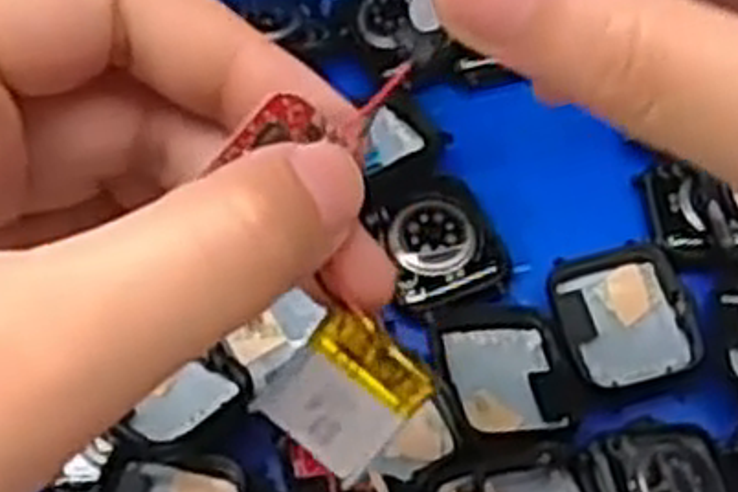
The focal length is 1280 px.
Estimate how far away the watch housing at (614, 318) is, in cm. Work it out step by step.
Edges: (607, 252), (641, 388)
Real span ~ 3.9 cm
Span in pixels = sqrt((641 - 607)**2 + (388 - 252)**2) = 140 px
Distance from the camera = focal length * real span / span in pixels = 1280 * 3.9 / 140 = 35.7 cm
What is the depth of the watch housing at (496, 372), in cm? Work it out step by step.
Edges: (440, 372), (571, 373)
Real span ~ 3.5 cm
Span in pixels = sqrt((571 - 440)**2 + (373 - 372)**2) = 131 px
Distance from the camera = focal length * real span / span in pixels = 1280 * 3.5 / 131 = 34.2 cm
